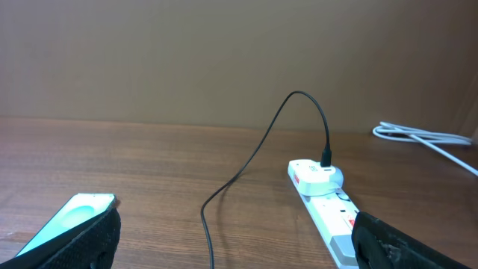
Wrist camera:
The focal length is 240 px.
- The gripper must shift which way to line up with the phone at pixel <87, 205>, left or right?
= left
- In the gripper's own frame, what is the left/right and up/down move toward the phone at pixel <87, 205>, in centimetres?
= left by 22.2; down by 17.1
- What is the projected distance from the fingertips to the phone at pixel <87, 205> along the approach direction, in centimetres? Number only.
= 20.6
